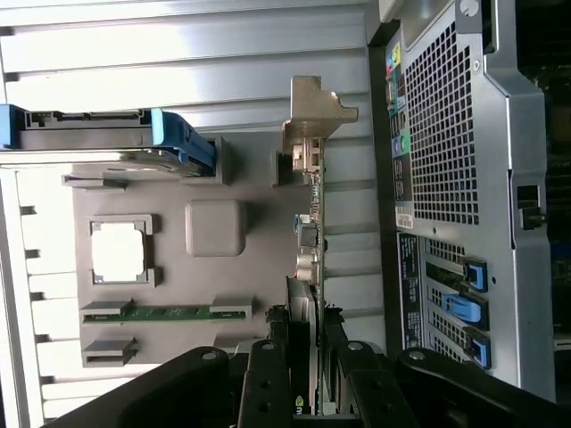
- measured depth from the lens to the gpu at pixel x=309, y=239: 15.5 cm
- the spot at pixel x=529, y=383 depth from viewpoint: 15.8 cm
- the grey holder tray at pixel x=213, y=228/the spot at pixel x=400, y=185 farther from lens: the spot at pixel x=400, y=185
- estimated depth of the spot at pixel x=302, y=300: 14.8 cm
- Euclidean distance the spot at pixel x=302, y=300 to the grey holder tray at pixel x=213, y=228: 5.9 cm
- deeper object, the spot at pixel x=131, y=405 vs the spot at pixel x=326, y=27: the spot at pixel x=326, y=27
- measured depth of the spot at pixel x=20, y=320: 32.3 cm
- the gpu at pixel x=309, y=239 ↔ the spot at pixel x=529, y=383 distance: 12.1 cm
